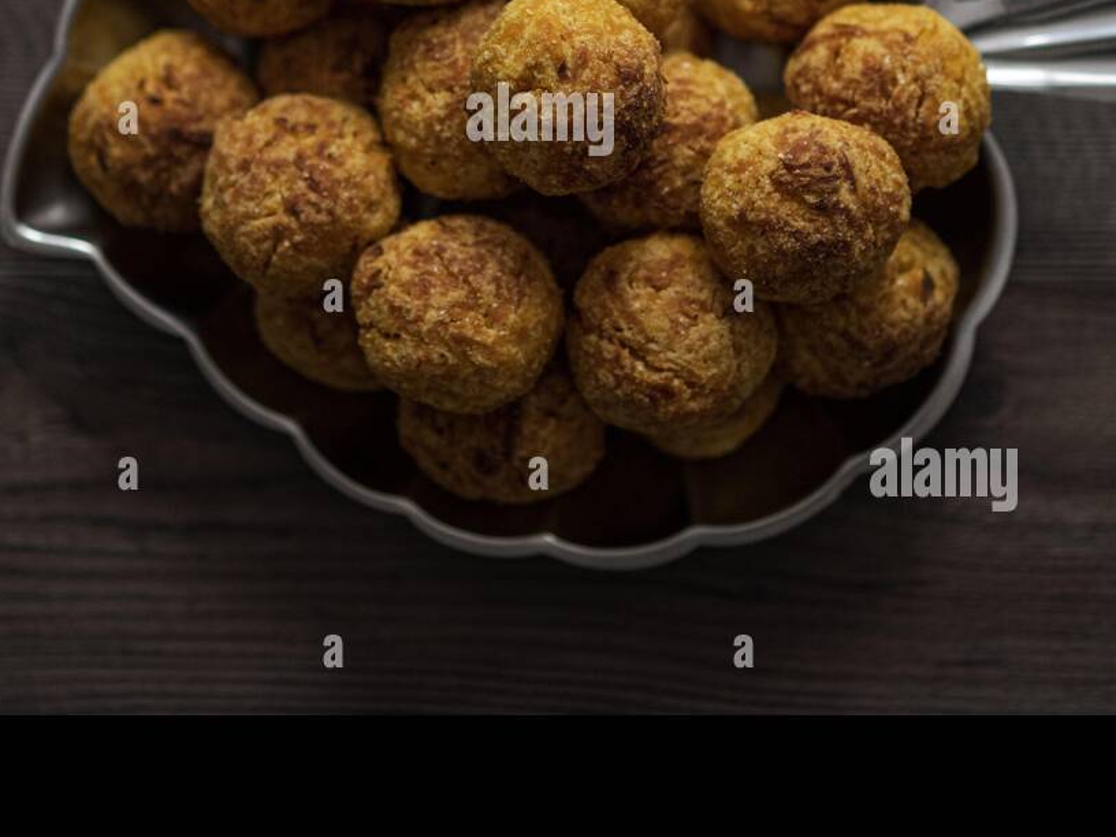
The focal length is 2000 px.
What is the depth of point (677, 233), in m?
0.399
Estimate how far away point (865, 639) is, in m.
0.459
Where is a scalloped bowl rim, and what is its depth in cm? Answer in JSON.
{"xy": [283, 423], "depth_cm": 41.9}
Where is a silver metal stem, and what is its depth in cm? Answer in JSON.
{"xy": [1074, 37], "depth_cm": 43.1}
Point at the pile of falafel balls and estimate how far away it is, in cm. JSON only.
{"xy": [546, 216], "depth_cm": 41.8}
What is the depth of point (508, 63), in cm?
37.0
